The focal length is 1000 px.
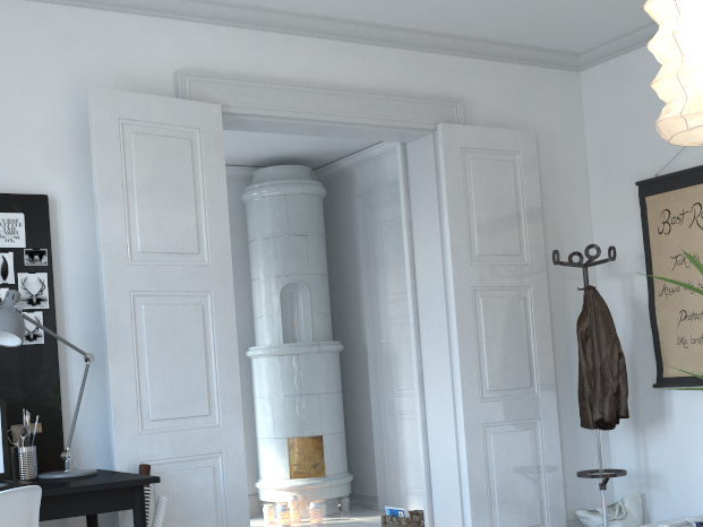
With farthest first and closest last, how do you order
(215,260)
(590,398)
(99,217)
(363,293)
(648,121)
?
(363,293)
(648,121)
(590,398)
(215,260)
(99,217)

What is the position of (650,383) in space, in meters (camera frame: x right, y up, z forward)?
(1.64, -0.67, 5.62)

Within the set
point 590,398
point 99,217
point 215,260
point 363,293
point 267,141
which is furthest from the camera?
point 363,293

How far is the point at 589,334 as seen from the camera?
5.31 meters

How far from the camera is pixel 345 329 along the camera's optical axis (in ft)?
27.2

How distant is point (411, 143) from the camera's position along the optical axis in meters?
5.56

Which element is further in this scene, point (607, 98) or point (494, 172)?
point (607, 98)

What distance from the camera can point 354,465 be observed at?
8.18 metres

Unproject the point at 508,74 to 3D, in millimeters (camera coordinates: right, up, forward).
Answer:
(870, 1049, 5775)

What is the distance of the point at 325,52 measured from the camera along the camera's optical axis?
509 centimetres

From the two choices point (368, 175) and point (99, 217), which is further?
point (368, 175)

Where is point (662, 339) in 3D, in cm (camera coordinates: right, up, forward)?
(168, -42, 553)

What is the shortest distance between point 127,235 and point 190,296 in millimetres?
400

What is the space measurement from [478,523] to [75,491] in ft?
8.16

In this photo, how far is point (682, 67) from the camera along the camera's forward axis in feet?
8.05

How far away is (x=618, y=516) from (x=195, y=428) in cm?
254

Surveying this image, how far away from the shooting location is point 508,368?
212 inches

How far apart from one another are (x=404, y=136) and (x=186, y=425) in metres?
2.04

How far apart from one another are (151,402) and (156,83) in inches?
57.0

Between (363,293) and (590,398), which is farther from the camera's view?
(363,293)

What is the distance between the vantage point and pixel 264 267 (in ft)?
25.5

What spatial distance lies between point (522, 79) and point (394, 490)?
3366 millimetres

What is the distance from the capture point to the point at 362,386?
8087mm
